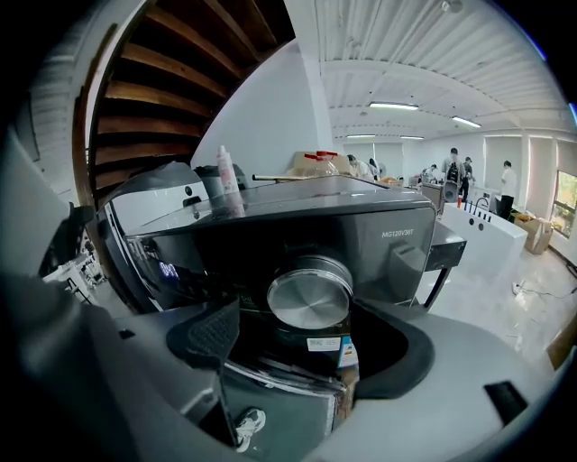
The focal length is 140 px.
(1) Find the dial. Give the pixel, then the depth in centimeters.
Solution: <308, 291>, 9cm
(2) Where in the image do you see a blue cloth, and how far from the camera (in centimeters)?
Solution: I can't answer that: there isn't a blue cloth in the photo.
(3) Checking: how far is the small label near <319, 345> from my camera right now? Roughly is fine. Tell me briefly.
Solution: The small label near <319, 345> sits about 14cm away.
